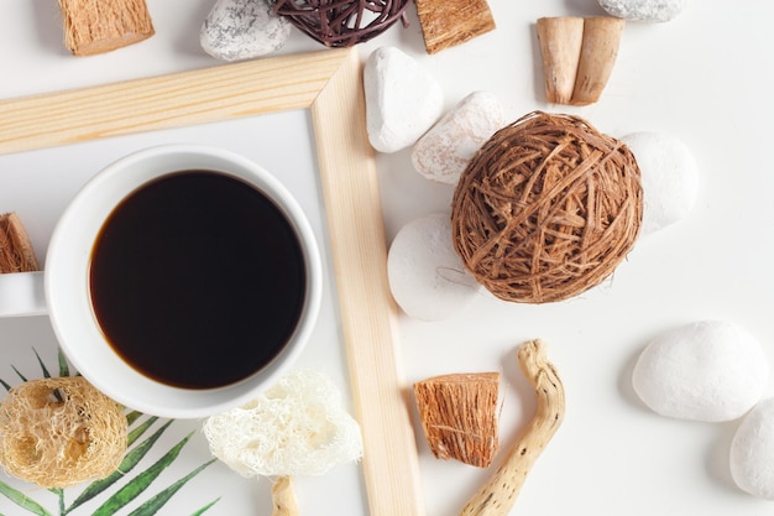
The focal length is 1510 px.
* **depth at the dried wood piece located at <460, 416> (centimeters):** 49.6
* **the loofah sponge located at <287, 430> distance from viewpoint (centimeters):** 48.7
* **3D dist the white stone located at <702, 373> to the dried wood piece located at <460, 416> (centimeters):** 8.2
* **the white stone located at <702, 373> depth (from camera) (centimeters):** 49.8
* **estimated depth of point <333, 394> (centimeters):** 49.2
